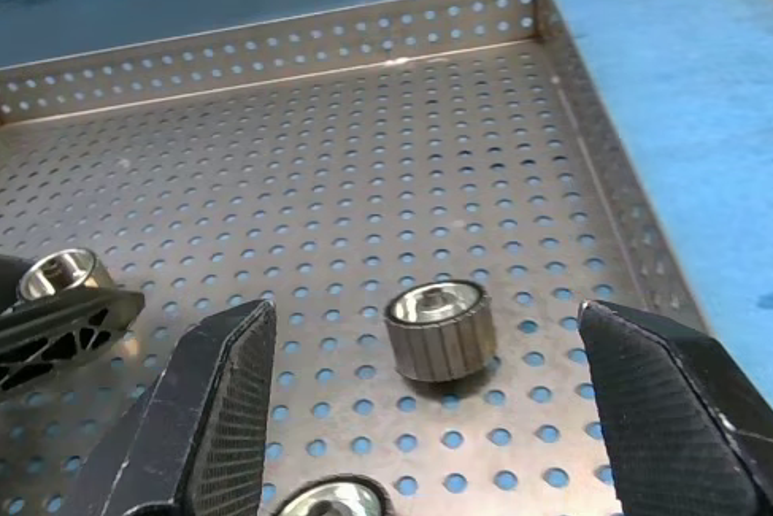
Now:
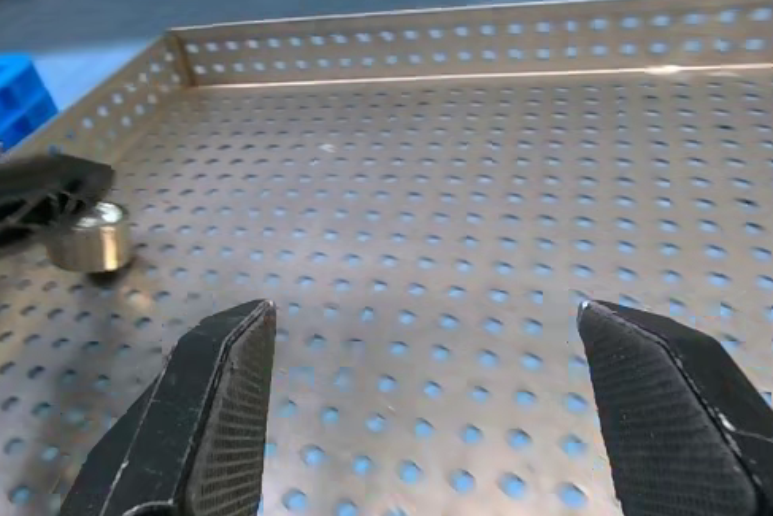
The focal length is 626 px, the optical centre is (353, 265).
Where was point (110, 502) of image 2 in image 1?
on the gripper
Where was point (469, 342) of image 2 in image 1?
[227, 294]
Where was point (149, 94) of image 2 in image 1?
out of view
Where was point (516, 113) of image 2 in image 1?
[281, 112]
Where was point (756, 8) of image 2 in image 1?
[454, 6]
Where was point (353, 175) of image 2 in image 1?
[144, 182]
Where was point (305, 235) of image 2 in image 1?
[102, 237]
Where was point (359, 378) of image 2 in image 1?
[142, 337]
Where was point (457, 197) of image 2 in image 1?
[228, 187]
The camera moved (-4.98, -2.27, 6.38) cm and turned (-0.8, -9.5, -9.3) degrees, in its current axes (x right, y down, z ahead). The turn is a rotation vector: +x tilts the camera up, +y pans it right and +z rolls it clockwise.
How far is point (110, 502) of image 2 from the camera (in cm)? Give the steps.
Same point in image 1: it moves with the camera, so can't triangulate
Estimated depth ≈ 5.9 cm
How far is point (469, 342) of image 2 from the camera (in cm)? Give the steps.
Same point in image 1: (227, 294)
Lens distortion: small
Corrected for the turn = (227, 294) rotated by (0.8, 9.5, 9.3) degrees = (330, 273)
Disparity in x = 330 - 469 = -139 px
Pixels from centre = 330 - 353 = -23 px
Depth = (focal length × move right - pixels from centre × move ahead) / disparity = (626 × (-4.98) - (-23) × 6.38) / (-139) = (-3117.48 - (-146.74)) / (-139) = -2970.74 / (-139) = 21.4 cm
